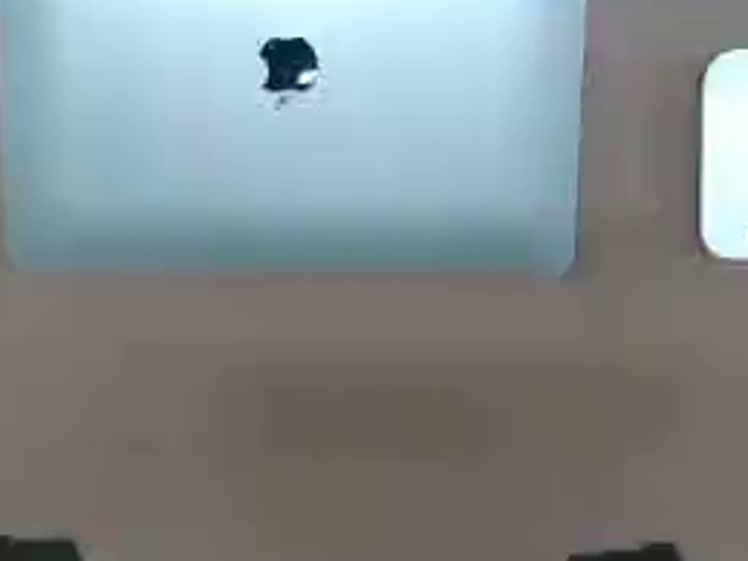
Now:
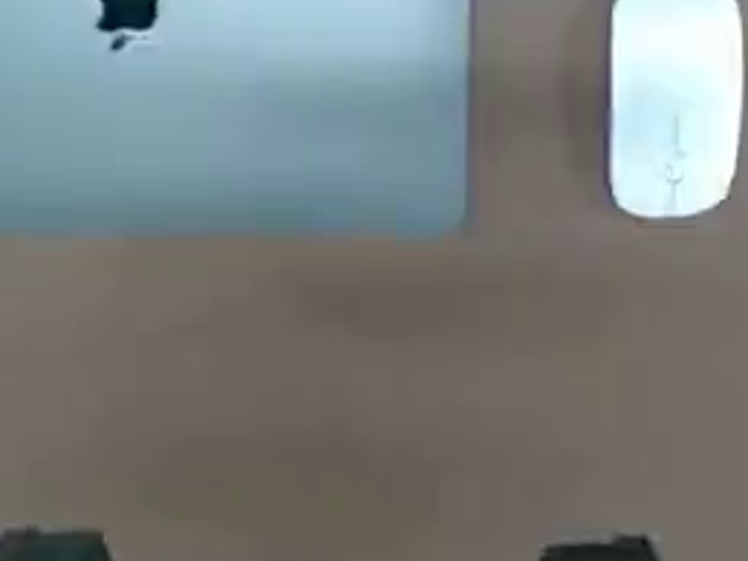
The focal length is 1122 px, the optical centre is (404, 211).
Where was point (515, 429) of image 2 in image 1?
[612, 452]
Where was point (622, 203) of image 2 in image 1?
[711, 247]
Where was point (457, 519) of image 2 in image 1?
[559, 536]
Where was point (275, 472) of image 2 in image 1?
[397, 492]
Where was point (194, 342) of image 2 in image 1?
[330, 371]
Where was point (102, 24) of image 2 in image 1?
[268, 85]
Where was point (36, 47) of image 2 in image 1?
[208, 106]
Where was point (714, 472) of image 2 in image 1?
out of view
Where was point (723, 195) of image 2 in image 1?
out of view
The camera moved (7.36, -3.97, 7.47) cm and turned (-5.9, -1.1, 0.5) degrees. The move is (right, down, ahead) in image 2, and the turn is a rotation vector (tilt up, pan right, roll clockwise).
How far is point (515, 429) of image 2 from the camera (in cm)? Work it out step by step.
Match in image 1: (612, 452)
Lens distortion: small
Without the rotation = (612, 452) rotated by (5.9, 1.1, -0.5) degrees = (632, 332)
Parallax in x = 632 - 515 = 117 px
Pixels from centre = 632 - 404 = 228 px
Depth = (focal length × move right - pixels from centre × move ahead) / parallax = (1122 × 7.36 - 228 × 7.47) / 117 = (8257.92 - 1703.16) / 117 = 6554.76 / 117 = 56.0 cm
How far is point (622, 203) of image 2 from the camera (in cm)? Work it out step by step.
Match in image 1: (711, 247)
Lens distortion: small
Without the rotation = (711, 247) rotated by (5.9, 1.1, -0.5) degrees = (735, 128)
Parallax in x = 735 - 622 = 113 px
Pixels from centre = 735 - 404 = 331 px
Depth = (focal length × move right - pixels from centre × move ahead) / parallax = (1122 × 7.36 - 331 × 7.47) / 113 = (8257.92 - 2472.57) / 113 = 5785.35 / 113 = 51.2 cm
